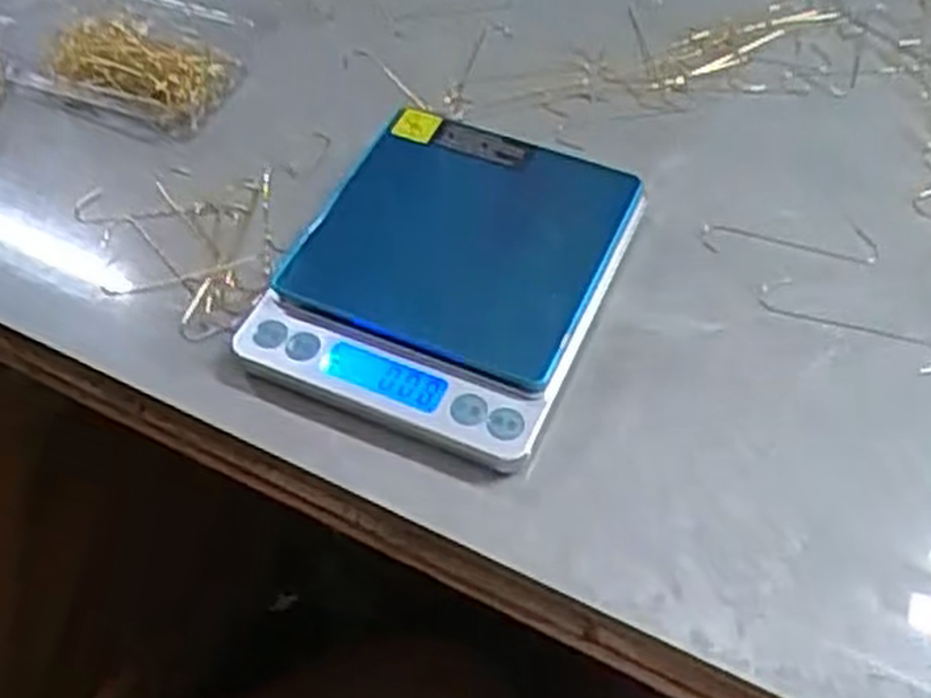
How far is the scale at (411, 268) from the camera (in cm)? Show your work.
Edges: (505, 134), (374, 422)
Real size ≈ 11.1 cm
Size in pixels = sqrt((505 - 374)^2 + (422 - 134)^2) = 316 px
Focal length ≈ 1040 px
Distance = focal length * real size / size in pixels = 1040 * 11.1 / 316 = 36.5 cm
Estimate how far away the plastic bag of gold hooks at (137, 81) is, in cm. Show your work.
Edges: (8, 76), (239, 64)
Real size ≈ 9.8 cm
Size in pixels = sqrt((239 - 8)^2 + (76 - 64)^2) = 231 px
Distance = focal length * real size / size in pixels = 1040 * 9.8 / 231 = 44.1 cm
